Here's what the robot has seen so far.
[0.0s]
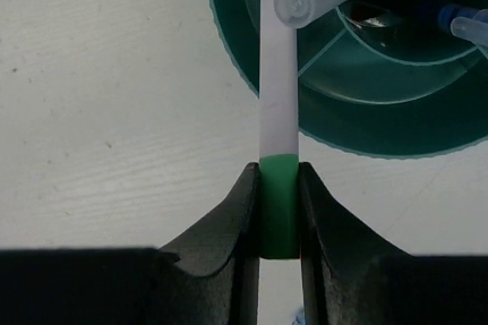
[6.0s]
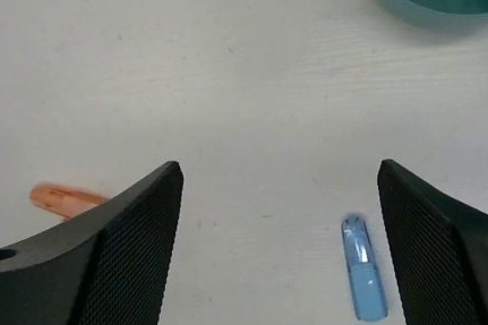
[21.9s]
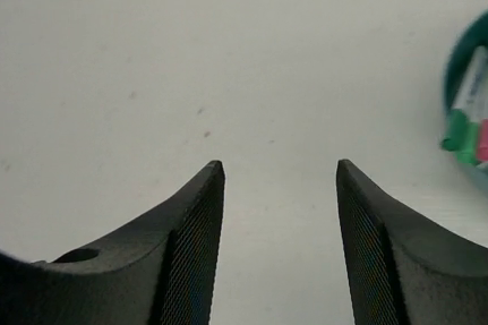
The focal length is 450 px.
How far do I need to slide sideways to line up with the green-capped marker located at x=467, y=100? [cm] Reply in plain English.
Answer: The sideways correction needed to align the end effector with the green-capped marker located at x=467, y=100 is 11.9 cm to the right.
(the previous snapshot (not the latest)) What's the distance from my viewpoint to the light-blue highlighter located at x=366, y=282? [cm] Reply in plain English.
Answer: From where the picture was taken, the light-blue highlighter located at x=366, y=282 is about 36.2 cm away.
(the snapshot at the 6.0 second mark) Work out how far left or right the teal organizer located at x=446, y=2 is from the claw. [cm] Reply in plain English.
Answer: To line the gripper up with the teal organizer located at x=446, y=2, it needs to move 12.3 cm to the right.
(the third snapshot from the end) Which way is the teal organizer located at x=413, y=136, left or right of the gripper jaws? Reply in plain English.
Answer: To line up with the teal organizer located at x=413, y=136, the gripper must shift right.
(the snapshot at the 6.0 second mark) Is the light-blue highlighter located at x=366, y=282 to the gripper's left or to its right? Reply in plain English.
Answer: For alignment with the light-blue highlighter located at x=366, y=282, the direction of travel is right.
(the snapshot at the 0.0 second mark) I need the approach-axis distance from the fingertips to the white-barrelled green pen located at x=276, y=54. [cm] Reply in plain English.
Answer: Only counting the approach direction, the white-barrelled green pen located at x=276, y=54 is forward of the fingertip plane by 2.4 cm.
